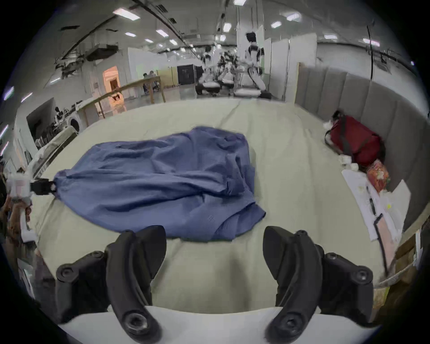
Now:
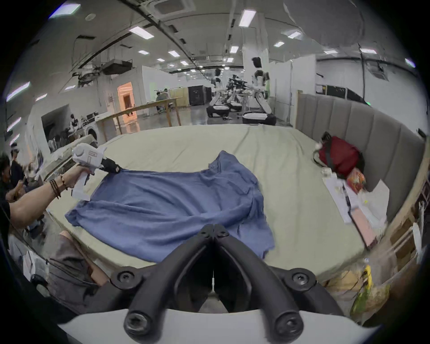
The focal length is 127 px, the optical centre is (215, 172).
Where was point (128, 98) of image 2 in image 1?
[115, 83]
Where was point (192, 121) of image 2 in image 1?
[181, 99]
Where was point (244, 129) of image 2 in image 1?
[234, 102]
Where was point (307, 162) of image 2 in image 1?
[318, 146]
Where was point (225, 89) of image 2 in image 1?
[216, 65]
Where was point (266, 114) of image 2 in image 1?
[260, 91]
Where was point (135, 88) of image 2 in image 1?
[121, 71]
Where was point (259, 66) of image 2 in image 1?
[254, 40]
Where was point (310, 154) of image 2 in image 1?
[321, 135]
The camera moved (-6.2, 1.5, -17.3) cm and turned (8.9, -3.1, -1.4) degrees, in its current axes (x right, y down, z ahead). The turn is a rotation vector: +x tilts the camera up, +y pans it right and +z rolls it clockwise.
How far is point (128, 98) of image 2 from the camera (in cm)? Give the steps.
Match in image 1: (115, 83)
Lens distortion: too large to triangulate
Depth ~ 564.3 cm
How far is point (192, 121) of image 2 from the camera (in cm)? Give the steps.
Match in image 1: (181, 99)
Lens distortion: too large to triangulate
Depth ~ 358.9 cm
